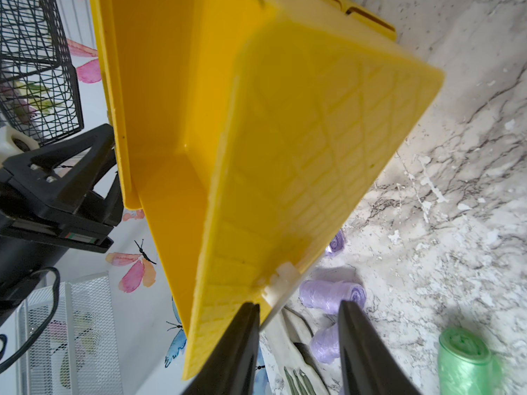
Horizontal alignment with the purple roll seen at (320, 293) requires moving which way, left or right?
right

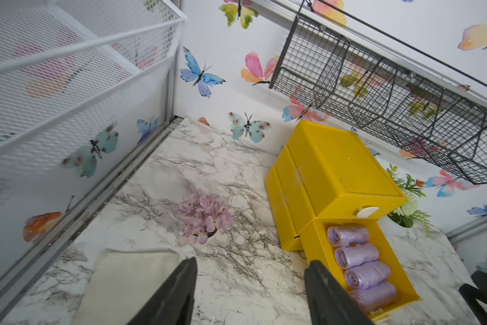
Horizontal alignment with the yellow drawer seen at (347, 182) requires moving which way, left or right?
right

